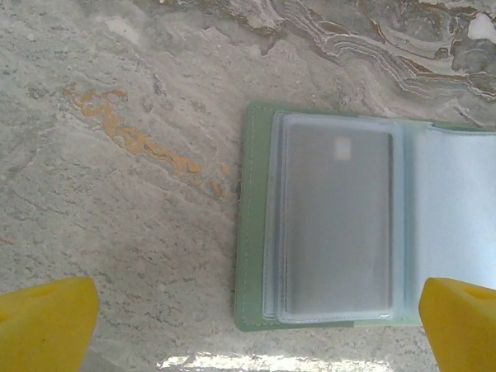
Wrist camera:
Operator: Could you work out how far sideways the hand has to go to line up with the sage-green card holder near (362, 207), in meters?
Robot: Right by 0.053 meters
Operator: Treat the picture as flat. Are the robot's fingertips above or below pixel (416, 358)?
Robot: Above
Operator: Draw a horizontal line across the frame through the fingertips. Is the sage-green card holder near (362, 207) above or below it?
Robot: Above
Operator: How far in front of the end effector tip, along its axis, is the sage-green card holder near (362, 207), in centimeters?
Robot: ~7.3 centimeters
